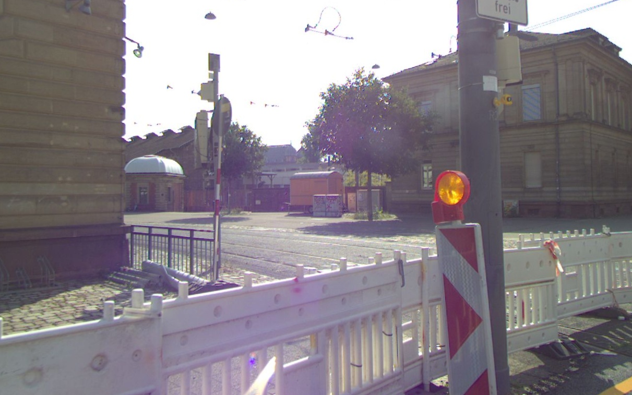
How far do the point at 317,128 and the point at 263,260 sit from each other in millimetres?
18252

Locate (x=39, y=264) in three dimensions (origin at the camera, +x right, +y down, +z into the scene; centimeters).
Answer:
(-485, 113, 887)

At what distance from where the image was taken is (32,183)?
883 cm

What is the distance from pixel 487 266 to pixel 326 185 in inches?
1037

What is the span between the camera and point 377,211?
3907 cm

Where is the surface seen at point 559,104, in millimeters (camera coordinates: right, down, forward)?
(14023, -5208, 30614)

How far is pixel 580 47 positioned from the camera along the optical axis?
29.7 m

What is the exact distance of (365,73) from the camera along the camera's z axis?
105 feet

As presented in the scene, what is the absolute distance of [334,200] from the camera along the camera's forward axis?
34770 millimetres

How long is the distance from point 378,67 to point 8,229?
23.7 meters

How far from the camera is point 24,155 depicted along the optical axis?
876 centimetres

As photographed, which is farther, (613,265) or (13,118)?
(13,118)

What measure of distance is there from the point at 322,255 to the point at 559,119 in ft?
71.9

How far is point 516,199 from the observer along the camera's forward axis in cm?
3232

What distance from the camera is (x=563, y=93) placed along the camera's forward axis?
3040 centimetres

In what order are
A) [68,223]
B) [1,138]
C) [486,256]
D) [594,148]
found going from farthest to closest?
1. [594,148]
2. [486,256]
3. [68,223]
4. [1,138]

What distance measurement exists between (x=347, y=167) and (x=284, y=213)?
42.1 ft

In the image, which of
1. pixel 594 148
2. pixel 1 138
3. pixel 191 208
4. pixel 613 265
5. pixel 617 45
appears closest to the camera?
pixel 613 265

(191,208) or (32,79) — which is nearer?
(32,79)

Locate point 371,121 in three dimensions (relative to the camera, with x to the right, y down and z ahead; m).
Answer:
(3.15, -4.19, 29.65)

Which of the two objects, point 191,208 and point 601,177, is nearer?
point 601,177

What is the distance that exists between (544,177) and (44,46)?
29.1 metres

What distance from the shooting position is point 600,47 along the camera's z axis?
30611 mm
